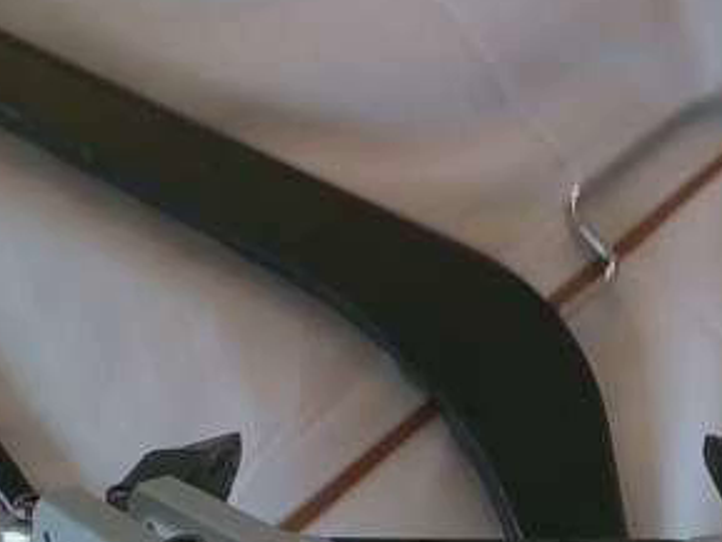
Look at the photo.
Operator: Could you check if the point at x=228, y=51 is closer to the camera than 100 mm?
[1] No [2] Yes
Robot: 1
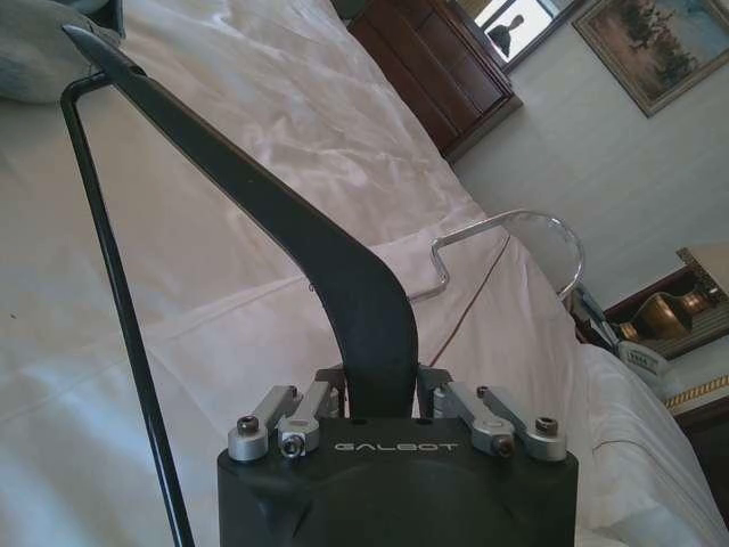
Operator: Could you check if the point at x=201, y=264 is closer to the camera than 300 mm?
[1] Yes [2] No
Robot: 2
